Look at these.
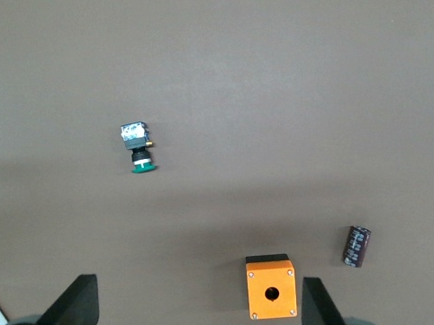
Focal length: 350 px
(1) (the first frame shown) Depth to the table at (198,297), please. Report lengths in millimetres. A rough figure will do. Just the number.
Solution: 599
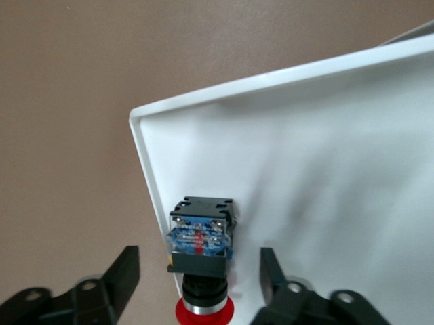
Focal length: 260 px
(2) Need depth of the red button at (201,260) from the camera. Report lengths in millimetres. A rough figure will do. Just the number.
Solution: 158
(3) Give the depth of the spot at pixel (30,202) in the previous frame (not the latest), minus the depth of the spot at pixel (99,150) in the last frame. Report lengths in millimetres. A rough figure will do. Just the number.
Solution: 252
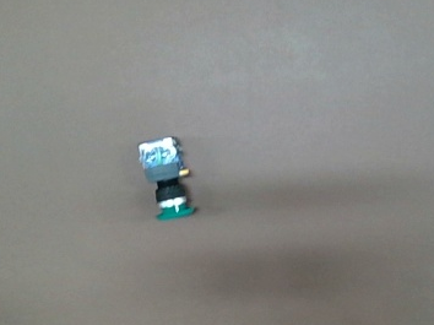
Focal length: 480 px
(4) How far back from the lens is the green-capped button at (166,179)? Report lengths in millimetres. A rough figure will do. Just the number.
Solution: 462
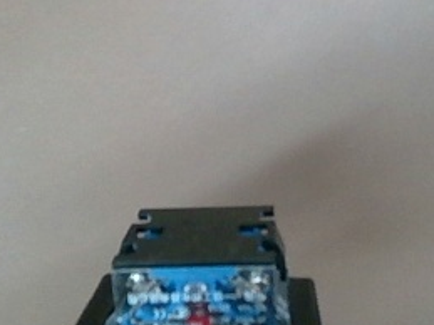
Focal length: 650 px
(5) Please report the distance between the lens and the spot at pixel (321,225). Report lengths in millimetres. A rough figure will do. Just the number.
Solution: 447
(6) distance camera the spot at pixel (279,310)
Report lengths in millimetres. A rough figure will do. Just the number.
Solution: 134
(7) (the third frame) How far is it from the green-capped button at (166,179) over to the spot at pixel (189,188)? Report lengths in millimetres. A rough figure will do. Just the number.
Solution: 32
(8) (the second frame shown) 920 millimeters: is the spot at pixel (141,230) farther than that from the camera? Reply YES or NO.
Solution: NO.
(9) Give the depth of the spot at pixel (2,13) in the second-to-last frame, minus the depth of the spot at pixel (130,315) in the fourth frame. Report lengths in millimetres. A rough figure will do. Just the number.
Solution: 358
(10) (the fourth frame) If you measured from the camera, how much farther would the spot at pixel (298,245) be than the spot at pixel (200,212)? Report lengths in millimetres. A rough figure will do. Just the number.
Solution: 289
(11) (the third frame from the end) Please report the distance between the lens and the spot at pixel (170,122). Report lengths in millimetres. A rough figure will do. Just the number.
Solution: 161
